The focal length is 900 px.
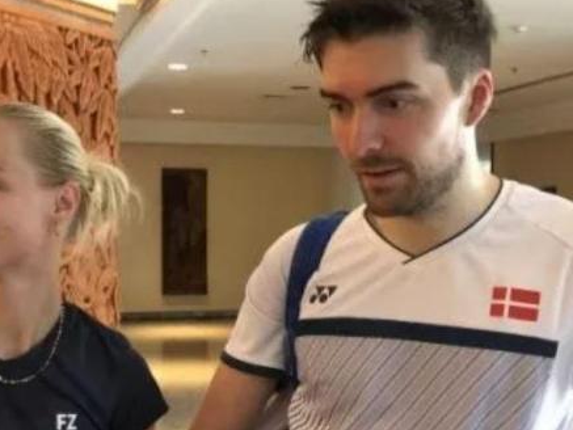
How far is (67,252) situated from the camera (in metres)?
1.70

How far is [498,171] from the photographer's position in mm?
12812

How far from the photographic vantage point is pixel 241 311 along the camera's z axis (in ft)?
4.94

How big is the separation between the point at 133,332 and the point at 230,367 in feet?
35.8

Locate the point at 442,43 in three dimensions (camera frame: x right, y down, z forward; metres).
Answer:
(0.22, -0.24, 1.27)

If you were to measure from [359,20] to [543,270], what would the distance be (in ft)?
1.42

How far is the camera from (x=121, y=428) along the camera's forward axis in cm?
153

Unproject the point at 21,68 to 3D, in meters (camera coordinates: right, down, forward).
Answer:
(-1.17, -0.65, 4.06)

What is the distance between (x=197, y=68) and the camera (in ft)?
29.2

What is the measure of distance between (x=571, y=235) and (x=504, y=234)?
0.31 feet

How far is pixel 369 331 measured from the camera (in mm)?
1326

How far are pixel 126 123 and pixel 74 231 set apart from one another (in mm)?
11737

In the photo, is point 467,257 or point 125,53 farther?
point 125,53

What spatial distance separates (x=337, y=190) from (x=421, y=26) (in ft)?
42.5

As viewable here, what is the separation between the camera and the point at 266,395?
1.50 metres

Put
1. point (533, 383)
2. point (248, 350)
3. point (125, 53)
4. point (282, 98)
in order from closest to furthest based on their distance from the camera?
1. point (533, 383)
2. point (248, 350)
3. point (125, 53)
4. point (282, 98)

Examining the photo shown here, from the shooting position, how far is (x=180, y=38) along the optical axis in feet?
23.5

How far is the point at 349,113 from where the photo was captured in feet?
4.21

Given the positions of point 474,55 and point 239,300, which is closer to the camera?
point 474,55

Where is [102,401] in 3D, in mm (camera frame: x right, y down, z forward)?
(-304, 309, 1496)

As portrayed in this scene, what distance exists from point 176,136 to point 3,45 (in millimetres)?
9507

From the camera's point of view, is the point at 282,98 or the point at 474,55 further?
the point at 282,98

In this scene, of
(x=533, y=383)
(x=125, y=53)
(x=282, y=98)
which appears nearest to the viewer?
(x=533, y=383)
